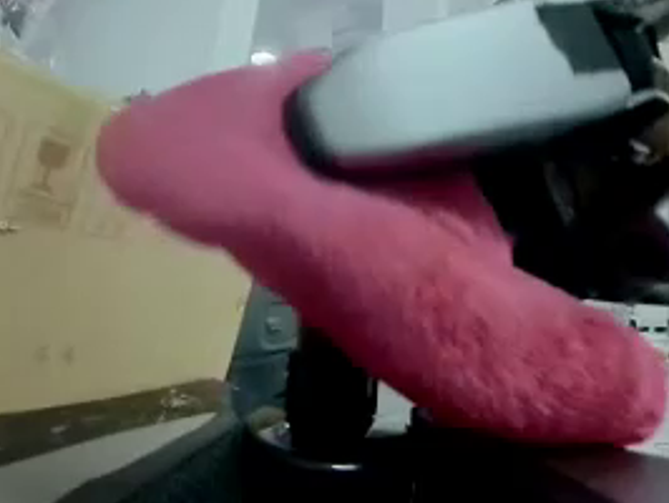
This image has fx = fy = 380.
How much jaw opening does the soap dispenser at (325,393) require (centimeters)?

Close to 1.7 cm.

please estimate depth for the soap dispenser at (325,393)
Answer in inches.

Around 2.7 in.

